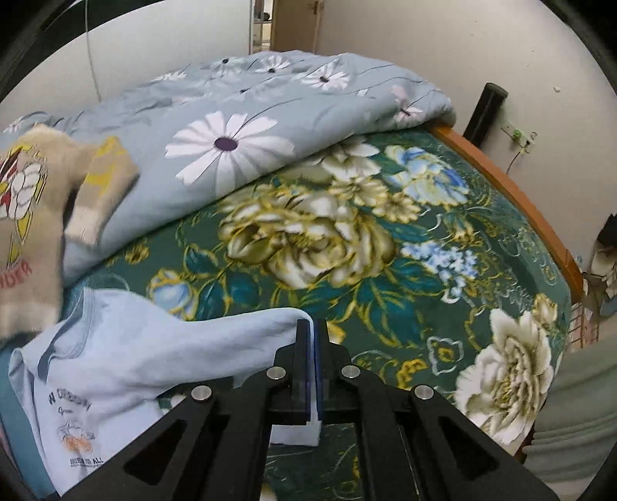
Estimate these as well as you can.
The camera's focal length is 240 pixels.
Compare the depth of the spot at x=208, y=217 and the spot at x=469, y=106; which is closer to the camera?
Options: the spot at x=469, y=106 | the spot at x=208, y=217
the spot at x=208, y=217
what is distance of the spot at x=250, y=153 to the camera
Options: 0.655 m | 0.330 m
0.330 m
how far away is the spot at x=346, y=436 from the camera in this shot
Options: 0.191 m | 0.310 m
0.191 m
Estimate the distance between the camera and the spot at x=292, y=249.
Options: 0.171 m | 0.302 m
0.302 m
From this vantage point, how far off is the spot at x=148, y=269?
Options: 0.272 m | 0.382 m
0.272 m
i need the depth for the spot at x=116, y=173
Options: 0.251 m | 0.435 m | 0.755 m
0.251 m
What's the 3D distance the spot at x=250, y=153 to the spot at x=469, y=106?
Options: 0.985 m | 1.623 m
1.623 m
